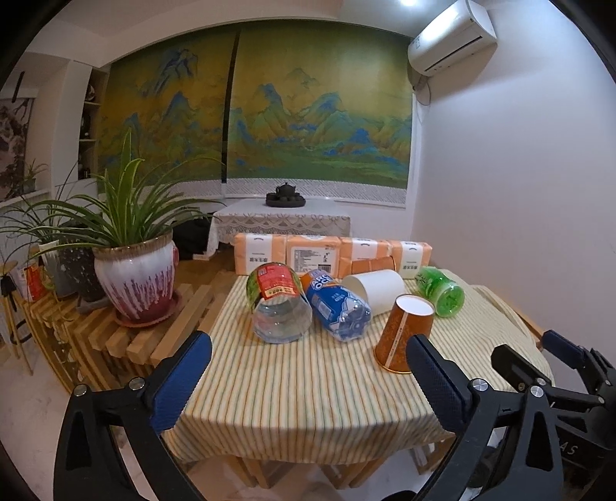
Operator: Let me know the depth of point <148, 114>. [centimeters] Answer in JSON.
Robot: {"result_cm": 140.8}
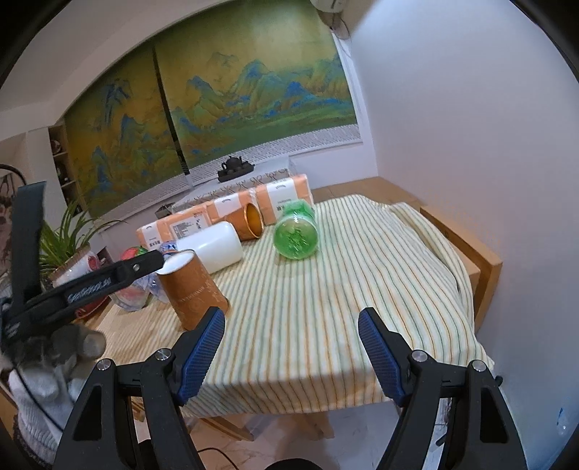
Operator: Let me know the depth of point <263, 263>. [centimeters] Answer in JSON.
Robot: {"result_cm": 34.9}
